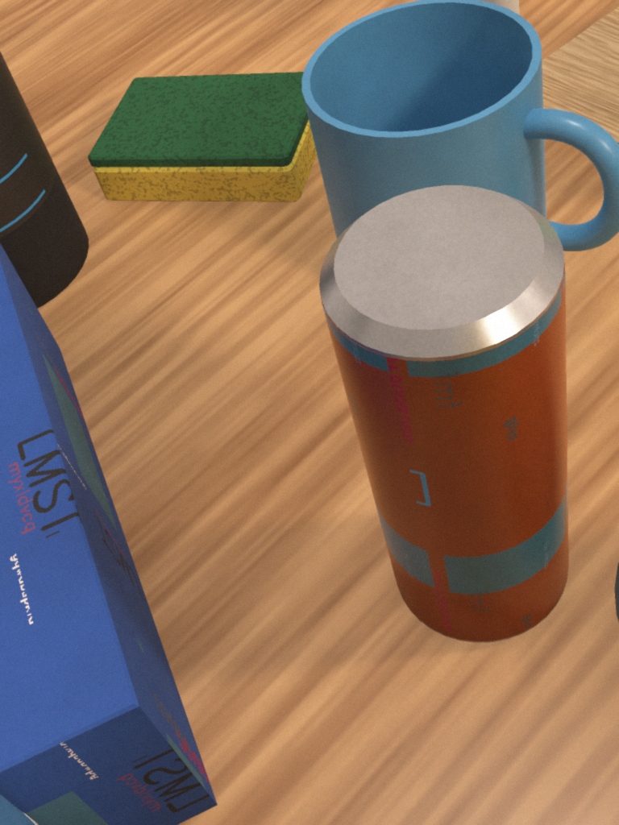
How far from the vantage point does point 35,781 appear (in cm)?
24.2

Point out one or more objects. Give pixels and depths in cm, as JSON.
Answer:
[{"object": "can", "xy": [459, 400], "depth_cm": 21.5}]

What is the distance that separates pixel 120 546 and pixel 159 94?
248mm

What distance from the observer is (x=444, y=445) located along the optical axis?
22.8cm

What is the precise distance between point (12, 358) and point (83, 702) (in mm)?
124

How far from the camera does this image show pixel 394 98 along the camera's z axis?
1.338ft

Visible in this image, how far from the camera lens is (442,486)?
0.788 ft

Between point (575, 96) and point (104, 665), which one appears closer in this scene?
point (104, 665)

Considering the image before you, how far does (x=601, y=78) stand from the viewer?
0.453 m

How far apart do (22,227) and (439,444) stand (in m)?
0.254

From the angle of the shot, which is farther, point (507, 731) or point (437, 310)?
point (507, 731)

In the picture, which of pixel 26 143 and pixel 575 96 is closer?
pixel 26 143

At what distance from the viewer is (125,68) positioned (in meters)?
0.557

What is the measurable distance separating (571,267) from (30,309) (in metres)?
0.206

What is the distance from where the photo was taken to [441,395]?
21.4 cm

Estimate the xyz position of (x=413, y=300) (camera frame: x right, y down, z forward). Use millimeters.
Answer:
(22, -23, 211)

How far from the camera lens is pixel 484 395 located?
0.215 meters

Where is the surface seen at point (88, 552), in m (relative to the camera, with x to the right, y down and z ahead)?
(-0.058, 0.037, 0.267)
